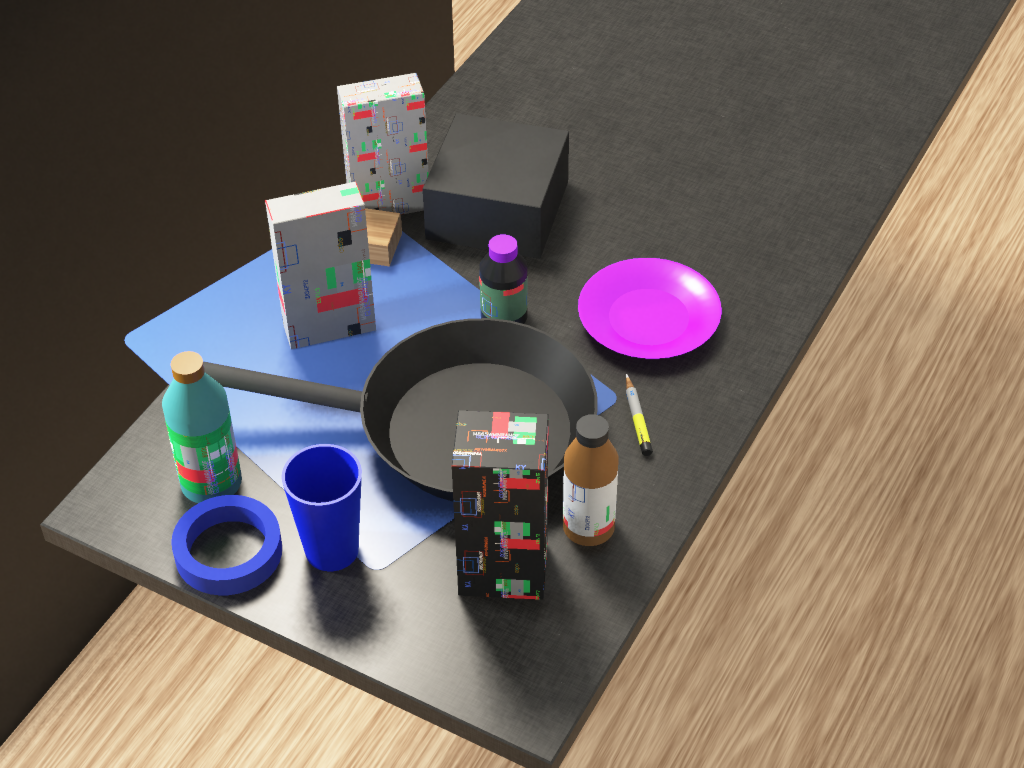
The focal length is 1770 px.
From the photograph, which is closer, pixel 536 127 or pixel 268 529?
pixel 268 529

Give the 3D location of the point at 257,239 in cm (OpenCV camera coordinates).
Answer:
(-37.8, -21.5, 263.6)

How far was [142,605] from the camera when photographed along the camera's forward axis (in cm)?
265.3

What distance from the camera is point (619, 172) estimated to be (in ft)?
6.89

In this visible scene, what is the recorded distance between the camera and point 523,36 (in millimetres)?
2286

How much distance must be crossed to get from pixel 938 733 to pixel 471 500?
117.8 centimetres

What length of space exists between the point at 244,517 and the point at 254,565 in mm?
74

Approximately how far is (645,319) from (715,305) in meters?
0.08

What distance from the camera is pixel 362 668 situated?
1630 mm

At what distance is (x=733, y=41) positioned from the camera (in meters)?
2.27

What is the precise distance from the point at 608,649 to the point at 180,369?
1.558 feet

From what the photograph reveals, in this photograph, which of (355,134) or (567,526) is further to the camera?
(355,134)

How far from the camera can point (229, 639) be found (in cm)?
261.0

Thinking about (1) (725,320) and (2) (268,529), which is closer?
(2) (268,529)

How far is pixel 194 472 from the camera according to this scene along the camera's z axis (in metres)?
1.73

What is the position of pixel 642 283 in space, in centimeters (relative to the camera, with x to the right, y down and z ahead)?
(14.4, -11.1, 196.3)

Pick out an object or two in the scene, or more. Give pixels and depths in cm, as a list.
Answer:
- pan [446, 383]: 186.5 cm

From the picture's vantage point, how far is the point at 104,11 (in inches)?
83.16
